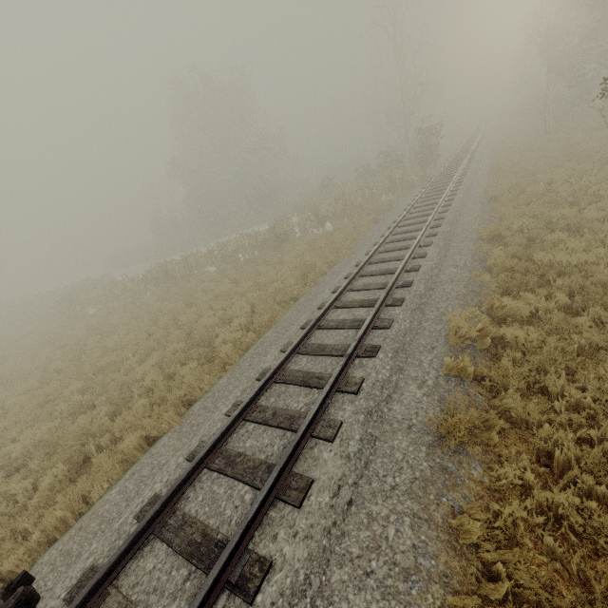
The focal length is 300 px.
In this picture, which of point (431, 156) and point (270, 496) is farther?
point (431, 156)

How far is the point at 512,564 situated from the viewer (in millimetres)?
3111

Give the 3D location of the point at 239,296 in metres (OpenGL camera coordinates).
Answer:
(-2.81, 0.31, -13.34)

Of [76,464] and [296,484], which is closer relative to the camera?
[296,484]

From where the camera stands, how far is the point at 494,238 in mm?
10398

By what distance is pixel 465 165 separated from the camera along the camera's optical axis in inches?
891

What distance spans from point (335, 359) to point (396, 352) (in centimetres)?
128

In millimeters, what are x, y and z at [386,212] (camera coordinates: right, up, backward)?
(5132, 5725, -18984)

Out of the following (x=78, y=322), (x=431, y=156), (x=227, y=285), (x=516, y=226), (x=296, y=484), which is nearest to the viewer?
(x=296, y=484)

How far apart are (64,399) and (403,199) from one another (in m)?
20.9

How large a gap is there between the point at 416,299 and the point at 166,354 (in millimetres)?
7811

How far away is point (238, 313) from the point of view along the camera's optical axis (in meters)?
11.5

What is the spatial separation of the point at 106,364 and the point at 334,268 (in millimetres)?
9637

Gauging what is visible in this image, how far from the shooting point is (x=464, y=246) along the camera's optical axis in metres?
10.1

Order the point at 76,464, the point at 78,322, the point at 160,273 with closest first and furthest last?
the point at 76,464, the point at 78,322, the point at 160,273

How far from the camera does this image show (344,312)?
27.6 ft

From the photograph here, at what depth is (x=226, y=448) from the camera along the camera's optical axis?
526 cm

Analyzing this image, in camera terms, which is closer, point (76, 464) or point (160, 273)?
point (76, 464)

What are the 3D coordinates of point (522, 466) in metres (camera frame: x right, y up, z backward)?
(2.89, -2.15, -4.01)

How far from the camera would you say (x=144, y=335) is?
42.7 ft

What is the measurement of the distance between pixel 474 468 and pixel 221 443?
3.98 metres

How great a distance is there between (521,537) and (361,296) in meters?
6.19

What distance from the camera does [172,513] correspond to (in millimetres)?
4465
